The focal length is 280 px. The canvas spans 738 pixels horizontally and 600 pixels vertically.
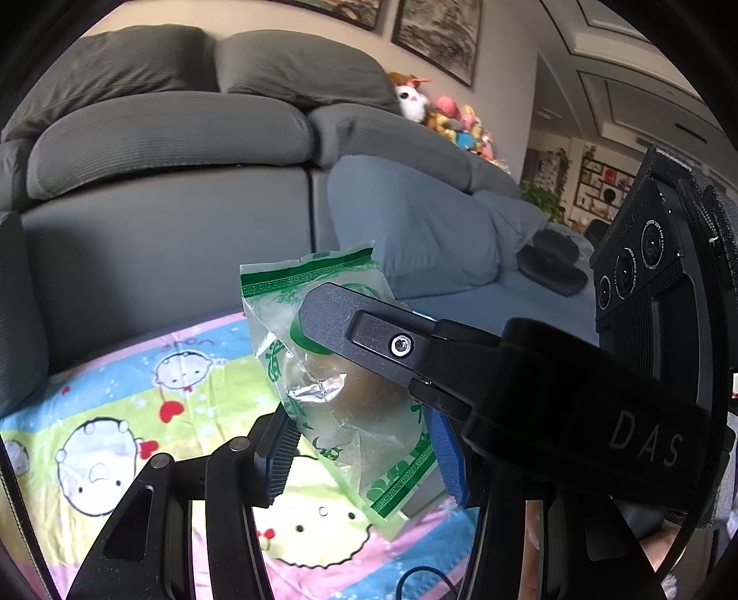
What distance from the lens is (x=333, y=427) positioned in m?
0.086

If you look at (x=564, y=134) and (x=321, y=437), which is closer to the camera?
(x=321, y=437)

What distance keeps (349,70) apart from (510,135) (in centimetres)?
138.7

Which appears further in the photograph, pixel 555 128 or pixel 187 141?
pixel 555 128

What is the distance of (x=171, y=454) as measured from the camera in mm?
235

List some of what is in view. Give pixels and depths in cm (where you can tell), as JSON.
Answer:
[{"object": "grey sofa", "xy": [185, 185], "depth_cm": 44.6}, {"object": "blue-grey cushion", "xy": [415, 222], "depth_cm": 60.2}, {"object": "cartoon blanket", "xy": [116, 416]}]

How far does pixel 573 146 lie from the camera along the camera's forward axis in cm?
276.7

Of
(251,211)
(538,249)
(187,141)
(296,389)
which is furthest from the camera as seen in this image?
(538,249)

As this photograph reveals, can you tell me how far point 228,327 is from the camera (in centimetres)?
47.4

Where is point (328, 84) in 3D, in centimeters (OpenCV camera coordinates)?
(-9.9, -60.5, 55.7)

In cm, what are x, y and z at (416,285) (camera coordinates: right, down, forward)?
(11.7, -7.1, 65.2)

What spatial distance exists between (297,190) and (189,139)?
0.947 ft

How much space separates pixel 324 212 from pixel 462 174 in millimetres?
594

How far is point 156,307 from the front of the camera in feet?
1.518

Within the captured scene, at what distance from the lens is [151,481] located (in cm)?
4.7

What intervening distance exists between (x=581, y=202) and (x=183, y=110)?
456.4 centimetres

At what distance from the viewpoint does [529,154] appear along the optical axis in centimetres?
318.7

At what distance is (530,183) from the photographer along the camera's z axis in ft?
5.177
